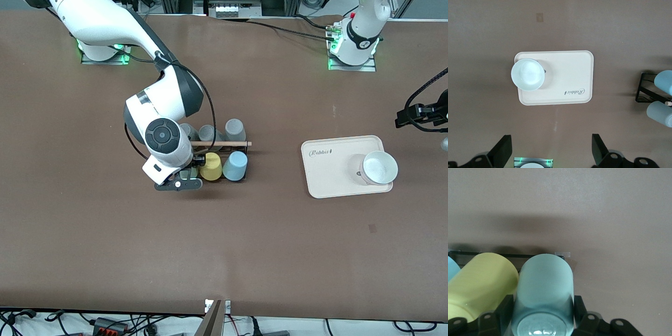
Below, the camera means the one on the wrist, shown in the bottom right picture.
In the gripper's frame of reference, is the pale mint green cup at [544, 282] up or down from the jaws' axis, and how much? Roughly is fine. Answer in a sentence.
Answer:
Jog 3 centimeters up.
